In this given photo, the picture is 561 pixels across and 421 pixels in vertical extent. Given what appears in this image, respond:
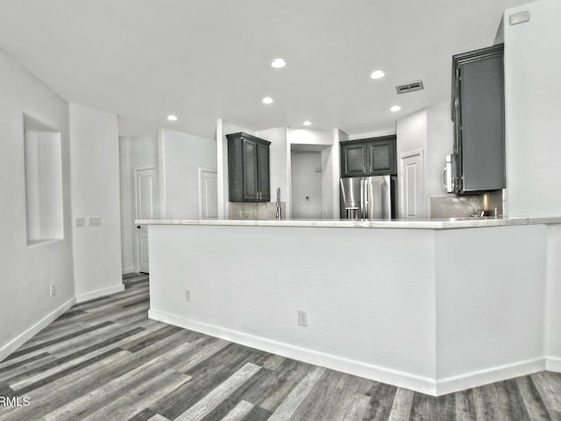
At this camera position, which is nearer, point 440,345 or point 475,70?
point 440,345

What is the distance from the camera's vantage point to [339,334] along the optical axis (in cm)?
225

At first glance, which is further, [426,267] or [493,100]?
[493,100]

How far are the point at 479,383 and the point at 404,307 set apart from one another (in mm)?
670

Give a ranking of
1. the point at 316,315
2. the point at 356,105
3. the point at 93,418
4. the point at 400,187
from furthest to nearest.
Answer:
the point at 400,187, the point at 356,105, the point at 316,315, the point at 93,418

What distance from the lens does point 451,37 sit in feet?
8.68

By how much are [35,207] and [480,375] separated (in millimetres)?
4371

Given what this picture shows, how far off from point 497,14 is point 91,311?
476 centimetres

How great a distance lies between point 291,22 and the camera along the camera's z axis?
2.39 metres

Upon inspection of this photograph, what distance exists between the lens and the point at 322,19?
2364 mm

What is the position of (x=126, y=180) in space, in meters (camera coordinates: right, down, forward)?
(-2.86, -0.55, 5.82)

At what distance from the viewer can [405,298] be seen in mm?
2021

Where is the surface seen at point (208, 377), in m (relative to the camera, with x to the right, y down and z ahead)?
(-0.50, 1.16, 2.19)

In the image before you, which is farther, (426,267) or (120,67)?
(120,67)

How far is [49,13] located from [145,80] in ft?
3.75

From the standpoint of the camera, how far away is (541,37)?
7.42 feet

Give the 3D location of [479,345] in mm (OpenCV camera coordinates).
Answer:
(1259, 856, 2043)

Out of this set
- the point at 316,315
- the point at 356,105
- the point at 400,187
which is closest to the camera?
the point at 316,315

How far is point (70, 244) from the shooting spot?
3.87m

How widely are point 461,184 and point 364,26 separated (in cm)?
147

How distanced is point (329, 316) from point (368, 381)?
46cm

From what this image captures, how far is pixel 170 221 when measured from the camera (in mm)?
3065

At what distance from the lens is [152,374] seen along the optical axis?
2226 millimetres
